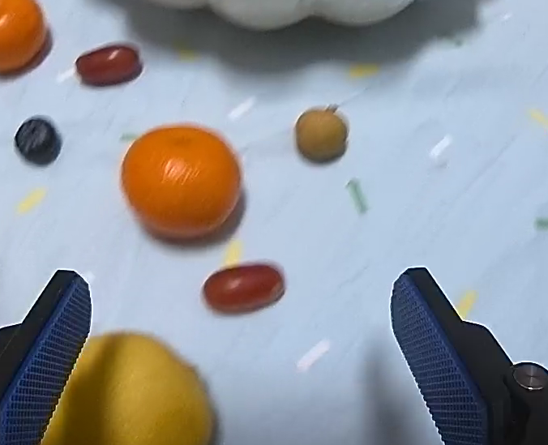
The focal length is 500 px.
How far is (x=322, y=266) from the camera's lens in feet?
0.66

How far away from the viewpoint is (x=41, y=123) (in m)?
0.21

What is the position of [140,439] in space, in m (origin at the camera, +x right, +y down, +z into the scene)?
(-0.036, 0.062, 0.128)

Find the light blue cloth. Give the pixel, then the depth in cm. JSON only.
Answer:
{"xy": [516, 192], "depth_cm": 21.3}

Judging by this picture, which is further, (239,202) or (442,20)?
(442,20)

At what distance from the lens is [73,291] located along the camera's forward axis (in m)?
0.10

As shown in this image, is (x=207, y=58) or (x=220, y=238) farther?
(x=207, y=58)

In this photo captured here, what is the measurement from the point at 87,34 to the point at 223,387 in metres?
0.20

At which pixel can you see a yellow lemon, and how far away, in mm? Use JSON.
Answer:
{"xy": [125, 417], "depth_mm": 129}

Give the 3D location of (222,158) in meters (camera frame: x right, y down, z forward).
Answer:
(-0.019, -0.024, 0.184)

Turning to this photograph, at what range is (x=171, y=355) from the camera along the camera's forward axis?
0.491 ft

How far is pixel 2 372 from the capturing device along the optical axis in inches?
3.06

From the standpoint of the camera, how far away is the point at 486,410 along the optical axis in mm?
74

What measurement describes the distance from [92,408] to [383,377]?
4.16 inches

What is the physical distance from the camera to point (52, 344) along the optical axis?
3.68 inches

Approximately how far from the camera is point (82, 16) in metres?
0.25

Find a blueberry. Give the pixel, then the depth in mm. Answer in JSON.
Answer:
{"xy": [37, 139], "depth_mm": 206}

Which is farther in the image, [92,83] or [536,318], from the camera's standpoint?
[92,83]

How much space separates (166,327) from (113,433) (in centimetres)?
6.4

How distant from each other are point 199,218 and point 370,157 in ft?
0.28
